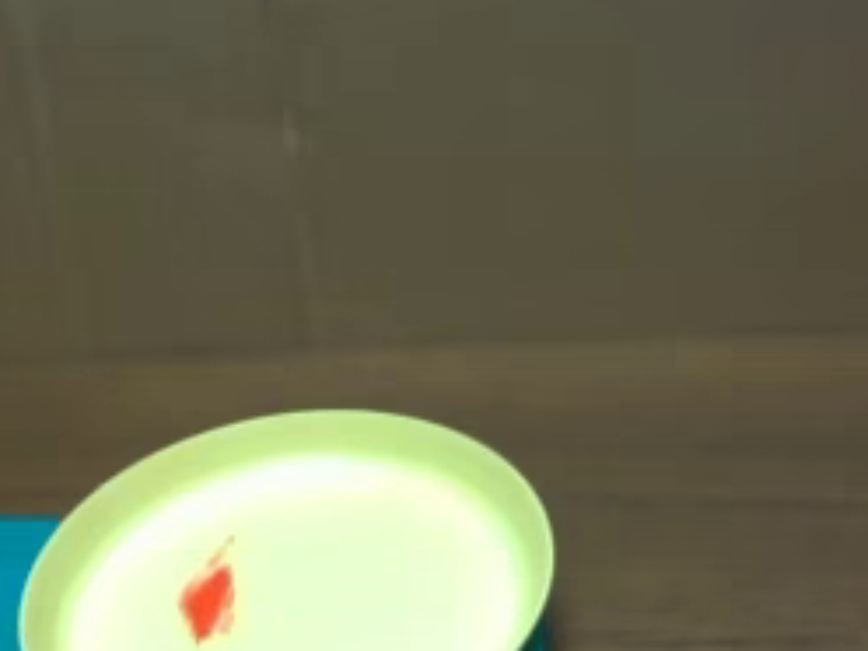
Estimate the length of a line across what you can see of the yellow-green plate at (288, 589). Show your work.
Physical size ≈ 18.1 cm
Opposite edges: (30, 579), (541, 607)
Size in pixels = √((541 − 30)² + (607 − 579)²) = 512 px
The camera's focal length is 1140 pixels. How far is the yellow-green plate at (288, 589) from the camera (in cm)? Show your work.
Distance from the camera = focal length × physical size ÷ size in pixels = 1140 × 18.1 ÷ 512 = 40.3 cm
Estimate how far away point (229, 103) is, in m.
0.62
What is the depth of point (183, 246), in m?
0.66
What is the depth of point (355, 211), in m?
0.63
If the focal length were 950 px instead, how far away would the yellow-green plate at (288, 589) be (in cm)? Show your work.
Distance from the camera = focal length × physical size ÷ size in pixels = 950 × 18.1 ÷ 512 = 33.6 cm
